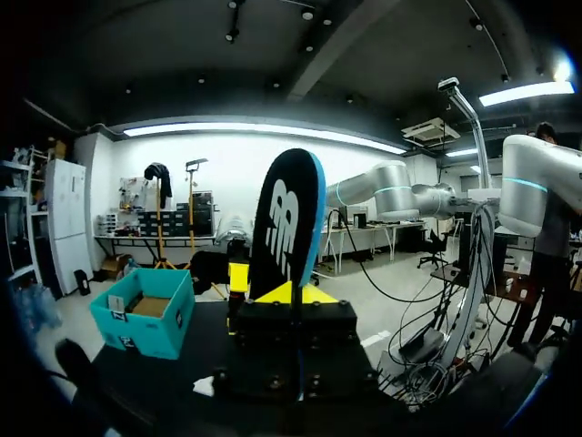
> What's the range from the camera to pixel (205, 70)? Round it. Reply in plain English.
I'd say 8ft.
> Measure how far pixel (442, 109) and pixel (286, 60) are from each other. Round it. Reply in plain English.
I'd say 11ft.
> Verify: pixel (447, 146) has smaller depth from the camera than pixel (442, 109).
No.
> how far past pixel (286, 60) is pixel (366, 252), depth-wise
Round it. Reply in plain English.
6ft.
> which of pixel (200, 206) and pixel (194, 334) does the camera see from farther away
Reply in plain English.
I'd go with pixel (200, 206).
